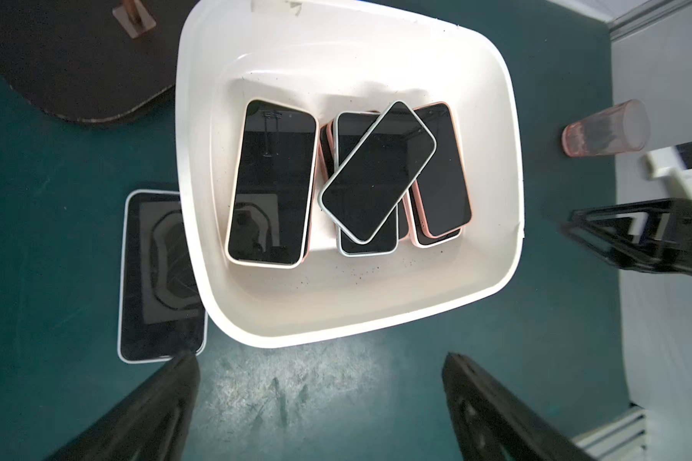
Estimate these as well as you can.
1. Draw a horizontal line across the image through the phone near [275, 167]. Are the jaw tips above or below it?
Below
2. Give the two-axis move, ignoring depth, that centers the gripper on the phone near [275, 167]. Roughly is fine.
Left 4 centimeters / up 2 centimeters
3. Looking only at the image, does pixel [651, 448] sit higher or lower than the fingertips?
Lower
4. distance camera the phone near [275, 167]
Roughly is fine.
25 centimeters
